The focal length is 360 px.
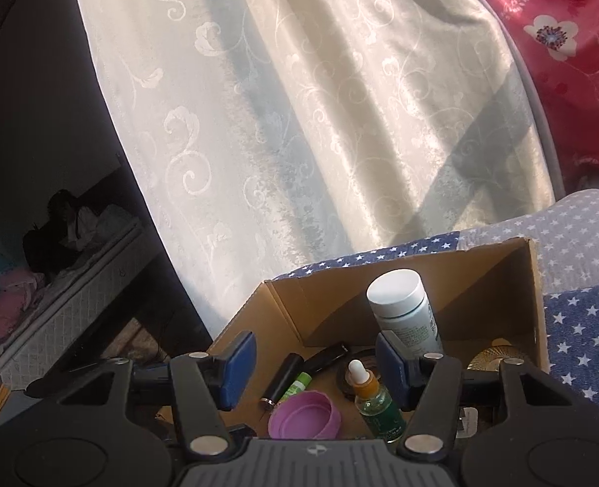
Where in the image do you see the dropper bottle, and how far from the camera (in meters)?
(377,400), 0.273 meters

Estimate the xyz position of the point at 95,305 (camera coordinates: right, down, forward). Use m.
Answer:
(-1.130, 0.335, 1.792)

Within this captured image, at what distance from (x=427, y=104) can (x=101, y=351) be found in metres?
2.106

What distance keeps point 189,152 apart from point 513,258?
491mm

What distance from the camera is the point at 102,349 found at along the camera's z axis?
1.919m

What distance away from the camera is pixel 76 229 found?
7.613 feet

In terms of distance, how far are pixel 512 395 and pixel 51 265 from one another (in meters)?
2.662

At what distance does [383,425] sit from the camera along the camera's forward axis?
0.899ft

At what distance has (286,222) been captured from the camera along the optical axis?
0.725m

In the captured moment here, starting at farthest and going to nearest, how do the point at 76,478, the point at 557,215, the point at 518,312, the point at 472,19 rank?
the point at 472,19, the point at 557,215, the point at 518,312, the point at 76,478

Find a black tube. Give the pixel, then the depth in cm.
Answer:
(283,381), 40.5 cm

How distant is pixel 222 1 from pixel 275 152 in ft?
1.026

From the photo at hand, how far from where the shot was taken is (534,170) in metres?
0.958

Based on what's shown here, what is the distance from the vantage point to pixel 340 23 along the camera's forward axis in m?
0.803

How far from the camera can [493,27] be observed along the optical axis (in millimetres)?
805

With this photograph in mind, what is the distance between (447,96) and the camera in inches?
37.03

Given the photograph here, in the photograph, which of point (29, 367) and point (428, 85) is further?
point (29, 367)

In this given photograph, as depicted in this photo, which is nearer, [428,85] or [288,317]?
[288,317]

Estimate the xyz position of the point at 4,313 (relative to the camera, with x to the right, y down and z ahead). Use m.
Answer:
(-1.680, 0.385, 1.556)
